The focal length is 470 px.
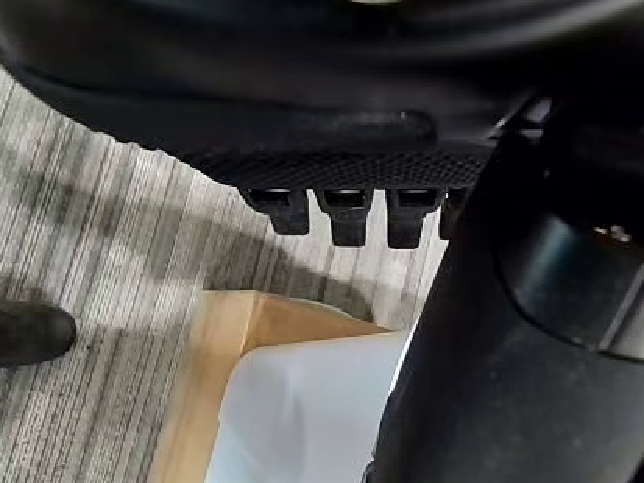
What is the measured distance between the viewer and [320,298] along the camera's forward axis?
2.151 feet

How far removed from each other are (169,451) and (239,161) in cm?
50.4

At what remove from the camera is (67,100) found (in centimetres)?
7.0

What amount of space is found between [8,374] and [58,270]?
114mm

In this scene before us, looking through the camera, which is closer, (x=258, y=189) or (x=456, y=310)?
(x=456, y=310)

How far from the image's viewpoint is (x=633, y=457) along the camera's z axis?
6.0cm

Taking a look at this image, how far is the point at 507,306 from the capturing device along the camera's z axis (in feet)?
0.189

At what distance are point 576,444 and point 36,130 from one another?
1.971 feet

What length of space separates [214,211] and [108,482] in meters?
0.328

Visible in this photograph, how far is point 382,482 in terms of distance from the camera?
7.4 cm

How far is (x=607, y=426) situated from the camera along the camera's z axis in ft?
0.186

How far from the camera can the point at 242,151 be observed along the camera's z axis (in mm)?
85

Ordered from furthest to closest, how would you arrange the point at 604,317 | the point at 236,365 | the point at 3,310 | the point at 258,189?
the point at 3,310 → the point at 236,365 → the point at 258,189 → the point at 604,317

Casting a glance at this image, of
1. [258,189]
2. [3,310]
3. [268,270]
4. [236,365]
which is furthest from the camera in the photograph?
[268,270]

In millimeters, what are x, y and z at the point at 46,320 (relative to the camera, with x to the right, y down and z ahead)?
(-276, 82, 518)

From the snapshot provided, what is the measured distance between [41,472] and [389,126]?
1.980ft

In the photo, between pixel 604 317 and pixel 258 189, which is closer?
pixel 604 317

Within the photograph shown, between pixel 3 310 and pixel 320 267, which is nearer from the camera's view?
pixel 3 310

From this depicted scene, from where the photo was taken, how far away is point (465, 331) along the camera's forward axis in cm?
6.2

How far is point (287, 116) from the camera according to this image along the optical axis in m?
0.066

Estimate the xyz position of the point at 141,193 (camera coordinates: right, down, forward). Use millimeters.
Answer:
(-201, -52, 575)

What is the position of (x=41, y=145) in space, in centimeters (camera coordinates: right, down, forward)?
(-28.6, -9.6, 54.5)
